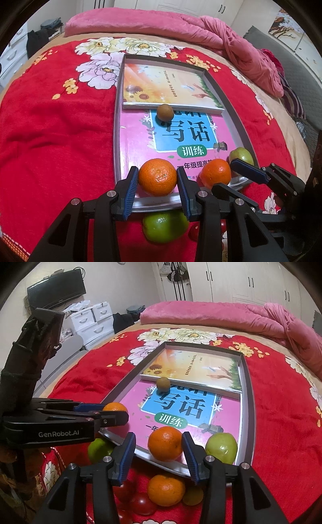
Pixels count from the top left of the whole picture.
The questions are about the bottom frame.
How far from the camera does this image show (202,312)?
0.508 meters

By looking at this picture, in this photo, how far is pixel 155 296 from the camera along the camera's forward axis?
7.342 ft

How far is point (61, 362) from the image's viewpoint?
0.850 metres

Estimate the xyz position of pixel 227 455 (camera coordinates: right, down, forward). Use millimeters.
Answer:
(65, 51, 99)

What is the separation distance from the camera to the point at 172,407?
0.197 metres

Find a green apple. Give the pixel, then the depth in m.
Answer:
[221,448], 0.105 m

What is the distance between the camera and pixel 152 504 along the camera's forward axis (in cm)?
10.1

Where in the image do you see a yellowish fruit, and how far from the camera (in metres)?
(193,495), 0.100 metres

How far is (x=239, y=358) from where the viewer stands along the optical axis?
0.251m

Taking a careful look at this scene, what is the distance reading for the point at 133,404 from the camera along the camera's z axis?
217 mm

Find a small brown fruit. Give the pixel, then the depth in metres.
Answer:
[163,383], 0.212 metres

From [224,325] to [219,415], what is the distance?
572mm

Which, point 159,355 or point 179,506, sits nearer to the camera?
point 179,506

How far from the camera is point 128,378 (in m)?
0.236

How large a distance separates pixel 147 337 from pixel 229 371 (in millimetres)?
329

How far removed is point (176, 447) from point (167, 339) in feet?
1.247

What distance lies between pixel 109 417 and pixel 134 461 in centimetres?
7.0

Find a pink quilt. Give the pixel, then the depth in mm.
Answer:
(221, 314), 462 mm

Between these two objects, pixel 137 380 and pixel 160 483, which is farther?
pixel 137 380

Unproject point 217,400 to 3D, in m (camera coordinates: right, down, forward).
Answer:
(0.097, -0.004, 0.193)

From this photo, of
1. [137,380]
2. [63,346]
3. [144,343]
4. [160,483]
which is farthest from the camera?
[63,346]

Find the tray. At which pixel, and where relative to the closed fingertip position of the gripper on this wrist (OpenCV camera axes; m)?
(248, 391), offset (0.152, -0.057, 0.045)
